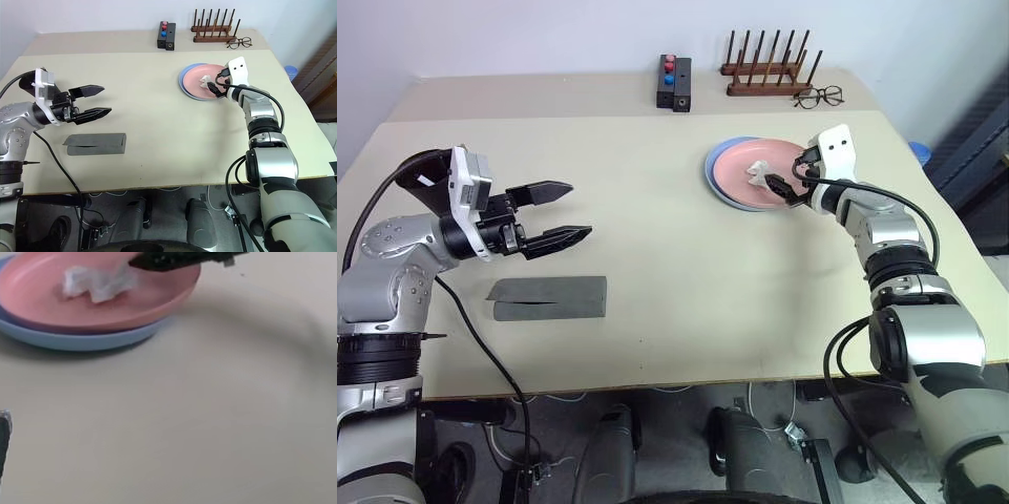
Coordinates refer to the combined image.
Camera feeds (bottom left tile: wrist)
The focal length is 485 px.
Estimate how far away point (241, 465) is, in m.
0.294
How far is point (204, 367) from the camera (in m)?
0.384
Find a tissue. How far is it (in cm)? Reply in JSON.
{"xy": [94, 281], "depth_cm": 46.5}
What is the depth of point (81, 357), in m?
0.388
